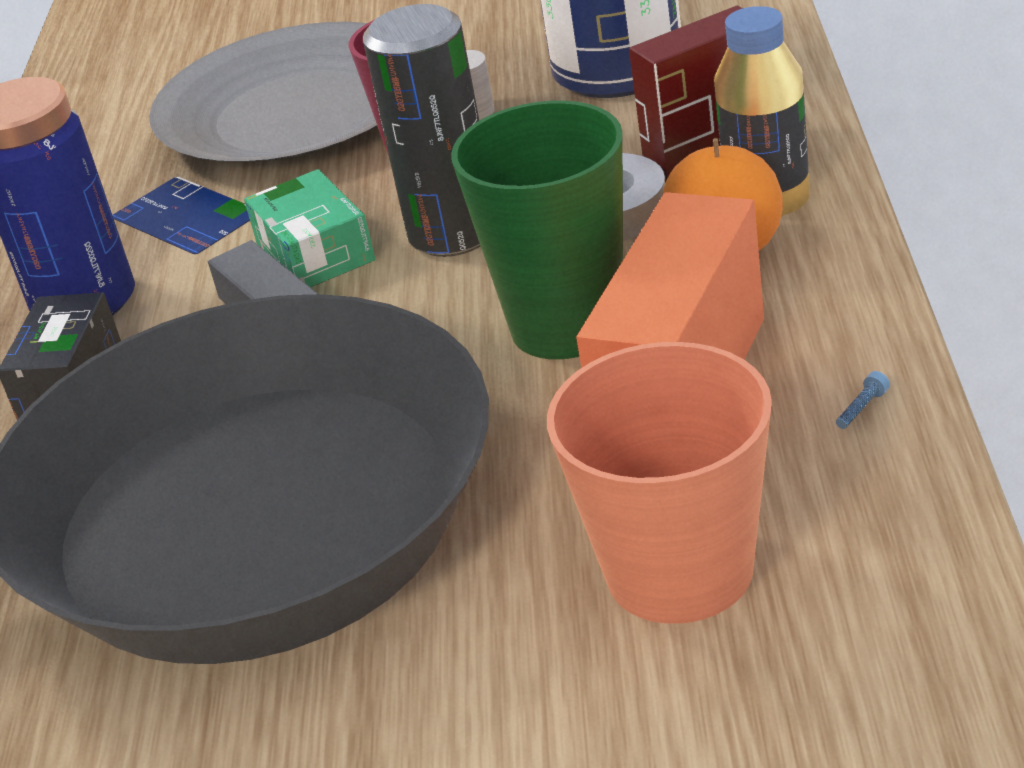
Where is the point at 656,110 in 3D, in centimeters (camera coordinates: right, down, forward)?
(8.1, -15.3, 99.1)

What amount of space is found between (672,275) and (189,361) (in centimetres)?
25.9

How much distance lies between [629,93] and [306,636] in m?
0.486

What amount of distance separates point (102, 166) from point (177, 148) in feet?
0.234

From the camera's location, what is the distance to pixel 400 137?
3.140 ft

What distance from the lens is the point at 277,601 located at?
79.0 centimetres

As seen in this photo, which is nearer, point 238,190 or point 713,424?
point 713,424

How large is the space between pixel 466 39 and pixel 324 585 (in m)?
0.541

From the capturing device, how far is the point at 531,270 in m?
0.869

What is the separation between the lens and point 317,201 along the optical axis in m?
1.011

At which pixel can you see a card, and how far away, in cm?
(185, 215), 108.5 cm

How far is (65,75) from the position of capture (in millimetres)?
1274

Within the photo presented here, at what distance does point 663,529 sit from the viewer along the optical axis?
27.64 inches

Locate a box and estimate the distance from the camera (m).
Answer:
(310, 228), 0.988 m

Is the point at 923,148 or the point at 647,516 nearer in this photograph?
the point at 647,516

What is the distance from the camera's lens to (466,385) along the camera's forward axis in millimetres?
840

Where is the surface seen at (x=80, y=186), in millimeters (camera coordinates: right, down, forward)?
(-233, -107, 957)

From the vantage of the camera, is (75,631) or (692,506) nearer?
(692,506)

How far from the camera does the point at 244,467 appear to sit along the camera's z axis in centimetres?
87.1
